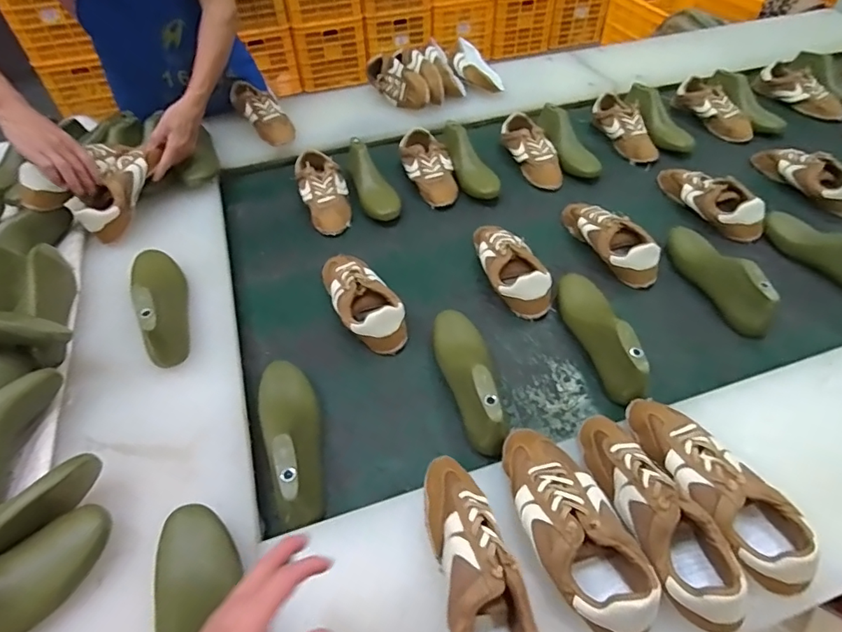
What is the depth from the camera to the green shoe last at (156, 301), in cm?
75.4
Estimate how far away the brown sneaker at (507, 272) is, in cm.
86.5
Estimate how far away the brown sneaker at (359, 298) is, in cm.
82.5
